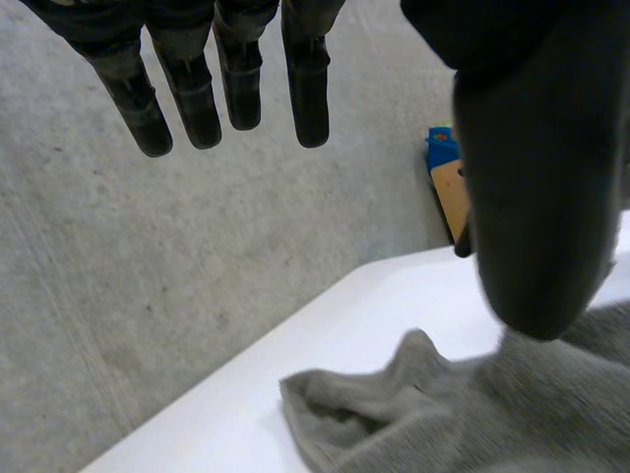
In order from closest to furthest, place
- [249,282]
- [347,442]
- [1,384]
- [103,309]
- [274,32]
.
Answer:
[347,442] → [1,384] → [103,309] → [249,282] → [274,32]

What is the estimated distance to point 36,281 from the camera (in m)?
0.519

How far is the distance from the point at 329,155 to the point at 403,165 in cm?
38.6

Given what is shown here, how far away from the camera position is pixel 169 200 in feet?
2.238

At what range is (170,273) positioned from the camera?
0.657 meters

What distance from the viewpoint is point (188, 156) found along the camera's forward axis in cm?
72.6

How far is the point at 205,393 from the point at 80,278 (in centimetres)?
25.3

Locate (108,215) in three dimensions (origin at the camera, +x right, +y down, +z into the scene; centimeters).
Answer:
(-32.5, -3.8, 60.2)

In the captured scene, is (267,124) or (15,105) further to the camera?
(267,124)

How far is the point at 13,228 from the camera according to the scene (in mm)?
512

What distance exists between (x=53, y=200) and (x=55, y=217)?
2.5cm

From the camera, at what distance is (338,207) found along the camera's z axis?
1.020 metres

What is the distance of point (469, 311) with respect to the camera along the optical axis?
1.659 ft

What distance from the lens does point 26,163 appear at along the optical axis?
1.763 ft

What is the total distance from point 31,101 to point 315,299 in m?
0.624

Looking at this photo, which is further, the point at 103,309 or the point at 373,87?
the point at 373,87

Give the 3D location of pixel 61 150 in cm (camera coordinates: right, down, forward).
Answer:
(-38.1, -13.4, 57.3)

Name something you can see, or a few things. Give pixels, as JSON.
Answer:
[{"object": "towel", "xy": [443, 415]}]
